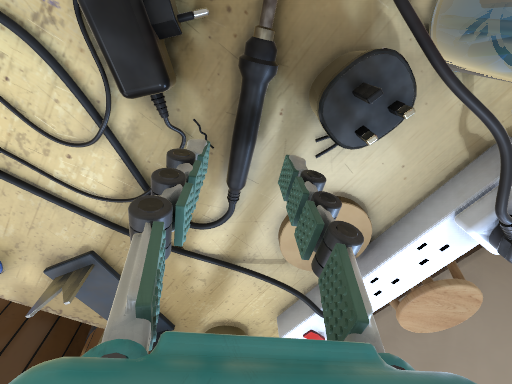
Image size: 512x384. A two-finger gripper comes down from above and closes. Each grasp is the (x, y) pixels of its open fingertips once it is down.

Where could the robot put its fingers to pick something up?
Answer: [[325, 155], [406, 29]]

